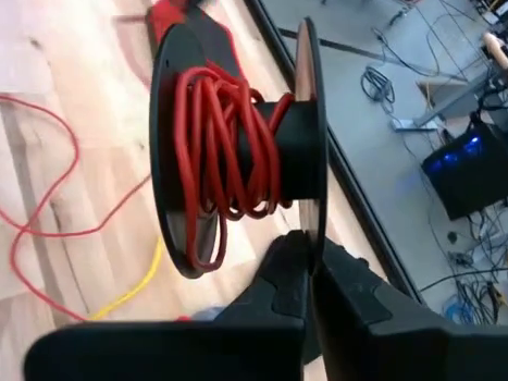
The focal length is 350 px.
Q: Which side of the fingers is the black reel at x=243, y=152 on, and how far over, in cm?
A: 2.0 to the left
